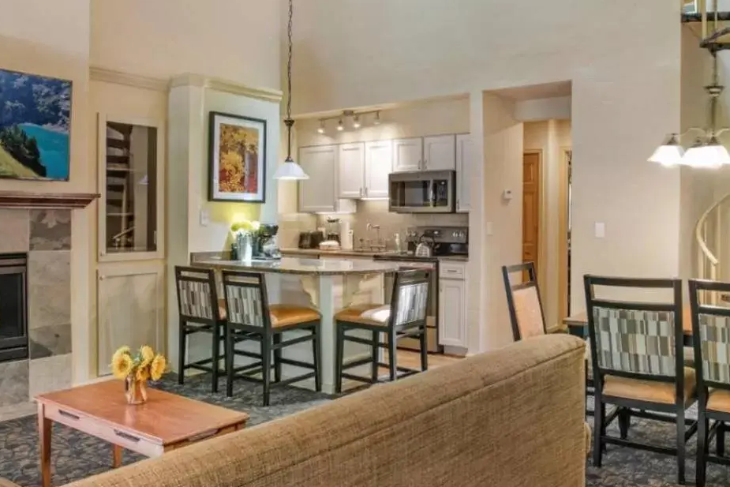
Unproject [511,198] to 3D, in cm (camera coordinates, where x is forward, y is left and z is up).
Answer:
(605, -140, 43)

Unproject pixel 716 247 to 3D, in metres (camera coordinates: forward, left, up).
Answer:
(4.93, -2.77, -0.03)

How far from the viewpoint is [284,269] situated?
4672 mm

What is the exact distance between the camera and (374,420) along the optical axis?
122cm

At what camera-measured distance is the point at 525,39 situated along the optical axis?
534 cm

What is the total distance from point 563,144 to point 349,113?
2316 millimetres

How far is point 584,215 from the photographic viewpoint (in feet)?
16.4

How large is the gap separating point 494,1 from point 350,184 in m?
2.42

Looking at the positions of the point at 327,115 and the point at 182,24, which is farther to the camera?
the point at 327,115

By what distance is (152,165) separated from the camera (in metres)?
5.63

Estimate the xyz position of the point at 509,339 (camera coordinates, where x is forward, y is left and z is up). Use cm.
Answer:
(591, -134, -87)

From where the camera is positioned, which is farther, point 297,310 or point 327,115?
point 327,115

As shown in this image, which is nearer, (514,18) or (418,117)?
(514,18)

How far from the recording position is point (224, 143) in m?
5.66

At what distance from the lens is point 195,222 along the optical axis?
18.1ft

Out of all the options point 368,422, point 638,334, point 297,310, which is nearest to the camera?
point 368,422

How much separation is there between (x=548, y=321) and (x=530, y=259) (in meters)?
0.68

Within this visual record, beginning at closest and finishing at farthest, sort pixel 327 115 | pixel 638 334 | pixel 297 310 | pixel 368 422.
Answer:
1. pixel 368 422
2. pixel 638 334
3. pixel 297 310
4. pixel 327 115

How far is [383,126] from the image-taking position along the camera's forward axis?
22.1 ft

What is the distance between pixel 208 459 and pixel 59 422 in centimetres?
224

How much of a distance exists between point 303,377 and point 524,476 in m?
3.21

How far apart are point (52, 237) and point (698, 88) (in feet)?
16.1

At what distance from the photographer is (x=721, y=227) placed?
495cm
